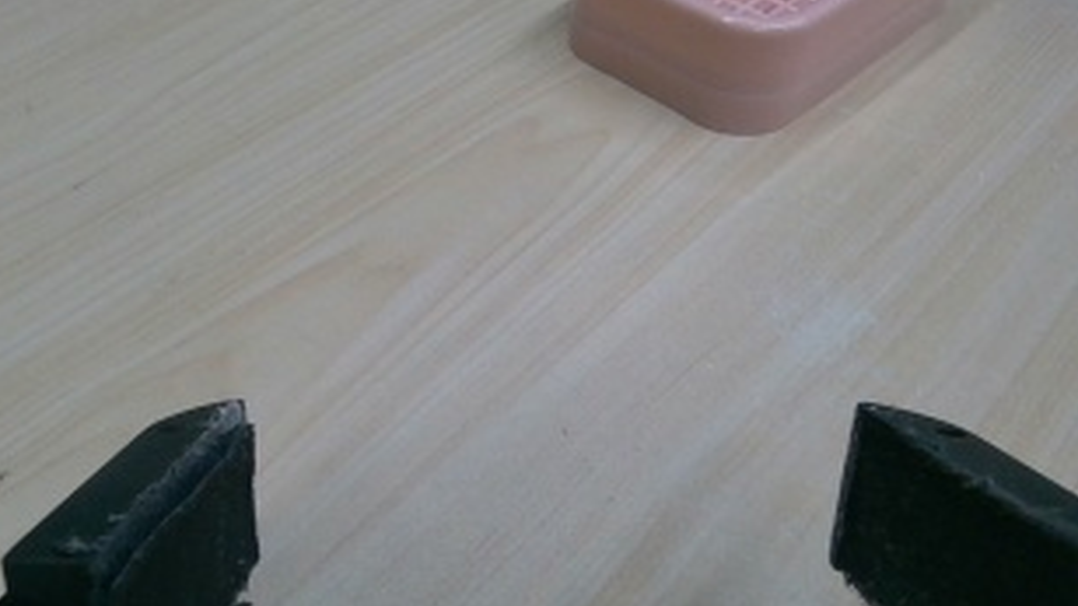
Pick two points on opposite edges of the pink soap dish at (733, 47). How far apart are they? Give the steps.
Physical span ≈ 9.7 cm
Opposite edges: (579, 54), (880, 54)
Apparent span = 880 - 579 = 301 px
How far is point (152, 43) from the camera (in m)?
0.281
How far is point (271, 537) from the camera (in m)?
0.169
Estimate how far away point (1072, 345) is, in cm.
18.6
